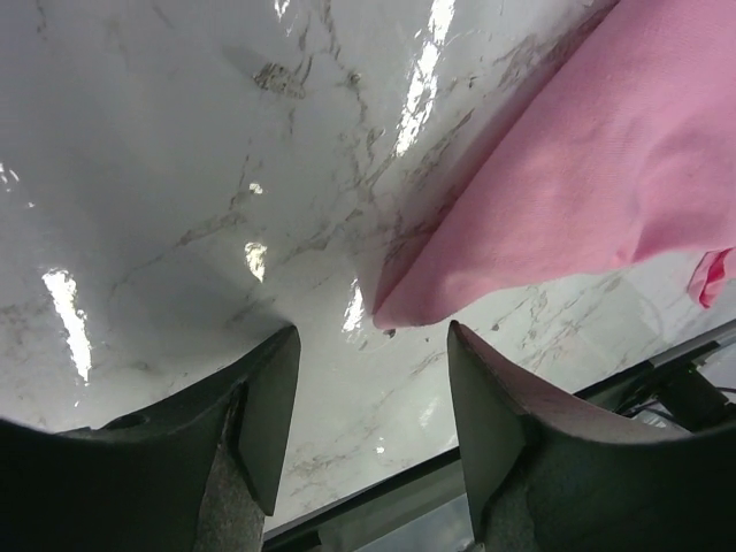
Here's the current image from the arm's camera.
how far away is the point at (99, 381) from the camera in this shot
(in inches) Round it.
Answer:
The camera is 5 in from the point at (99, 381).
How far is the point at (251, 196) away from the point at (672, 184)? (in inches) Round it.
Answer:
6 in
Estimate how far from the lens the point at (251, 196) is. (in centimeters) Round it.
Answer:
Roughly 11 cm from the viewpoint.
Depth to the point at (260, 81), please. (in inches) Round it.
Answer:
Roughly 3 in.
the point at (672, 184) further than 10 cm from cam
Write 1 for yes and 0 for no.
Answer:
1
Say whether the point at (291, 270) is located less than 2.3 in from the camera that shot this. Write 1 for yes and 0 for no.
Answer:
0
